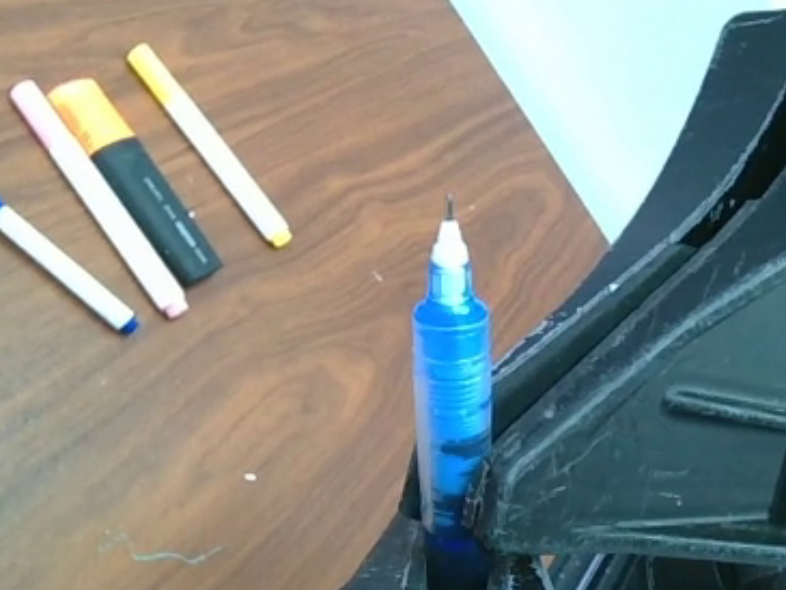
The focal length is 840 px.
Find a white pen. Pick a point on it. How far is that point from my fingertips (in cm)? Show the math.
Where the fingertips would meet: at (464, 533), depth ≈ 14.8 cm
White pen: at (74, 162), depth ≈ 38.2 cm
Forward = object depth - fingertip depth = 38.2 - 14.8 = 23.4 cm
Right of the fingertips ≈ -19.2 cm
Down from the fingertips ≈ -13.1 cm
Total distance = √(forward² + right² + down²) = √(23.4² + (-19.2)² + (-13.1)²) = 33.0 cm
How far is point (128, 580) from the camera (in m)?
0.338
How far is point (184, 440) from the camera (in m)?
0.378
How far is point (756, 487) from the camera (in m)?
0.146
